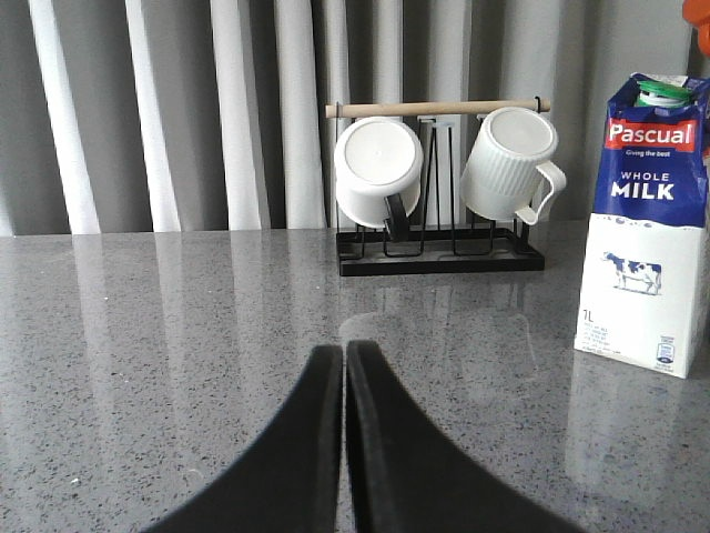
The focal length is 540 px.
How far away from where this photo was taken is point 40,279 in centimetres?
60.2

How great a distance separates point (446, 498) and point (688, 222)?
37.0 centimetres

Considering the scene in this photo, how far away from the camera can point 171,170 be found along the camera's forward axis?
2.481 feet

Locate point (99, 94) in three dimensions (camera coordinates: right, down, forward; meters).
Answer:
(-0.347, -0.199, 0.744)

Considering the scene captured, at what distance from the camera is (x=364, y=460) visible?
0.077 meters

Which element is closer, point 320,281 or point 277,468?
point 277,468

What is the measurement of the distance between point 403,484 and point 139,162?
2.674ft

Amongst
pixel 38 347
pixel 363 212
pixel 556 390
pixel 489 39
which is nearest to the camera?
pixel 556 390

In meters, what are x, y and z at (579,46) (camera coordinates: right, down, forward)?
(0.314, -0.274, 0.768)

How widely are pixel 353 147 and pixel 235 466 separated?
0.480 m

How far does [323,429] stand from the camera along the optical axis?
0.261ft

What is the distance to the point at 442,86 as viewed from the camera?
29.02 inches

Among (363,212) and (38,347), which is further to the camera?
(363,212)

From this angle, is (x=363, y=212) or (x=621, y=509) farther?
(x=363, y=212)

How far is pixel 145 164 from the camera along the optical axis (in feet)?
2.640

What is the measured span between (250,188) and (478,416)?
0.523 m

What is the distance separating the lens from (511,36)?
732 millimetres

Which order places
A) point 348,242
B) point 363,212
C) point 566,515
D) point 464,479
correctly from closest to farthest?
1. point 464,479
2. point 566,515
3. point 363,212
4. point 348,242

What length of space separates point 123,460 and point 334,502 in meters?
0.278

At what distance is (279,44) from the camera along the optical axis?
0.729 m

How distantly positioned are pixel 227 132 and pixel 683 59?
2.035ft

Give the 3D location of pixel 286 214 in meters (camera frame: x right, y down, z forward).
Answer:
(-0.101, -0.040, 0.806)

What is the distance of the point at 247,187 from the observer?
0.774 meters
